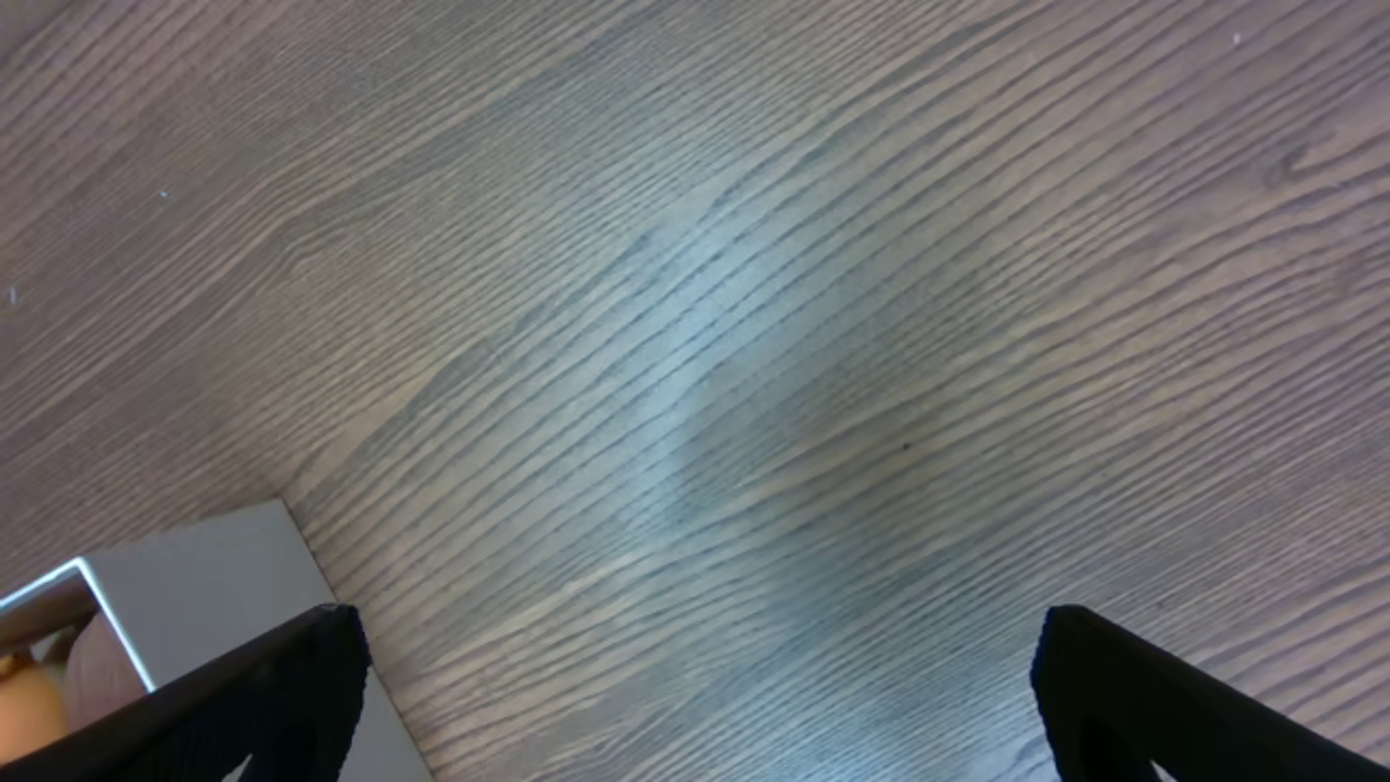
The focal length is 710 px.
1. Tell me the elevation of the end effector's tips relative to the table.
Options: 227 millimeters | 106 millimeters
227 millimeters
